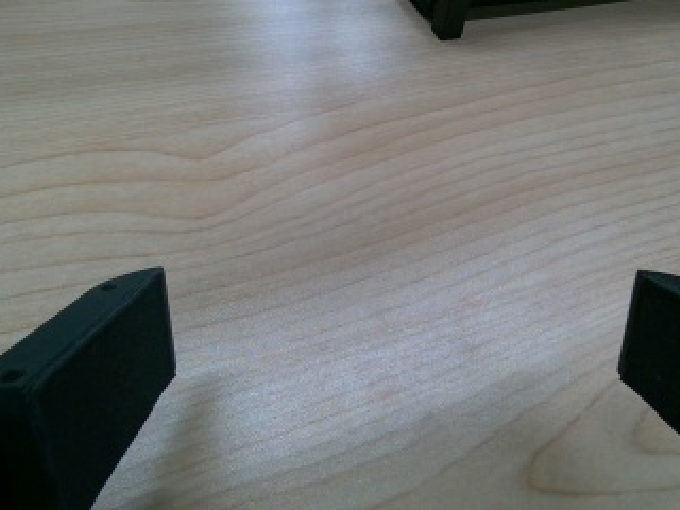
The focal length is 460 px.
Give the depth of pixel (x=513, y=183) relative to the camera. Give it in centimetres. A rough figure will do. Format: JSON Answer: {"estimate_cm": 15}
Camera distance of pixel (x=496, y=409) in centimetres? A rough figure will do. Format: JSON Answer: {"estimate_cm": 11}
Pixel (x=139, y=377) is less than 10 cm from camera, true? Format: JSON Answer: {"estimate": true}
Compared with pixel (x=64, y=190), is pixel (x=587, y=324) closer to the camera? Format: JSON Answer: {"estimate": true}
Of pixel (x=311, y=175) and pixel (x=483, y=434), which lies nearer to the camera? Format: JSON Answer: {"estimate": "pixel (x=483, y=434)"}
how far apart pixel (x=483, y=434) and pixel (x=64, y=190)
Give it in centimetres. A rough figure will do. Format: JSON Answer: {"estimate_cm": 14}
